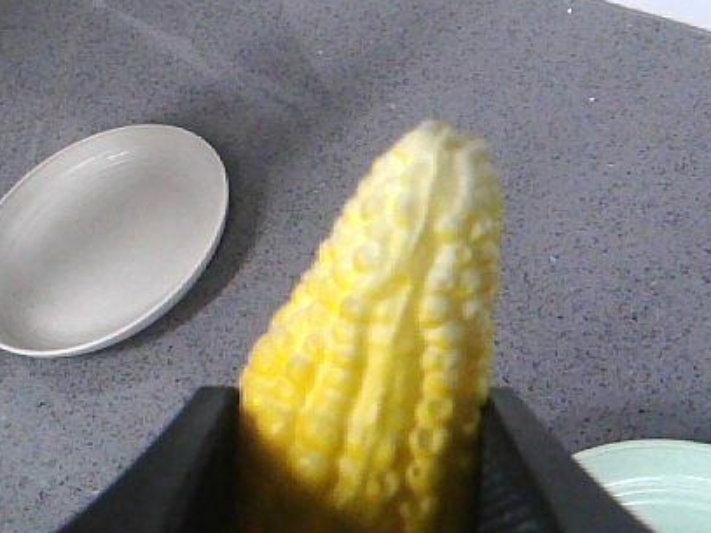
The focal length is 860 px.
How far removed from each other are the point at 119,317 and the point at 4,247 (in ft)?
0.42

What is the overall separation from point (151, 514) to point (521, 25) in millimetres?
580

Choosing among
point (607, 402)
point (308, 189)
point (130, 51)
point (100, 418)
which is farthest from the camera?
point (130, 51)

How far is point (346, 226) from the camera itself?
110 mm

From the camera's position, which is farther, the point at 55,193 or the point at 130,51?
the point at 130,51

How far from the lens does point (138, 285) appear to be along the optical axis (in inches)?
22.41

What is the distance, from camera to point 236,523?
105mm

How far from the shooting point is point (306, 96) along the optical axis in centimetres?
63.6

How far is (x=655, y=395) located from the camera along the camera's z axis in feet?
1.40

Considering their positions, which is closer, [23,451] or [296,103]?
[23,451]

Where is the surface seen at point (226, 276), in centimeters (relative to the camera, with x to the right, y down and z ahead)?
(-8.2, 0.7, 55.5)

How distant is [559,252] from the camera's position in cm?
49.0

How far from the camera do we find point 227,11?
73.0 centimetres

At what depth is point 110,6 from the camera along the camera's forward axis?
2.585ft

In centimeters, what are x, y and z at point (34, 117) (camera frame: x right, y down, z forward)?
(-26.7, -12.4, 72.4)

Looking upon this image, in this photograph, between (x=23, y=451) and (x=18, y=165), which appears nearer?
(x=23, y=451)

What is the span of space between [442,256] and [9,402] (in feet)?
1.66

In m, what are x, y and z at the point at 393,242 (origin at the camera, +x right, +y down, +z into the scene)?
(0.005, -0.003, 0.106)

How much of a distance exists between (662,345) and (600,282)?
5.0cm

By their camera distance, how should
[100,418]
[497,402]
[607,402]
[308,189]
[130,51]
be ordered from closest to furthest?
[497,402] < [607,402] < [100,418] < [308,189] < [130,51]

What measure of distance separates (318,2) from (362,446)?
0.65m

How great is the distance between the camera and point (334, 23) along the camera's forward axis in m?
0.68
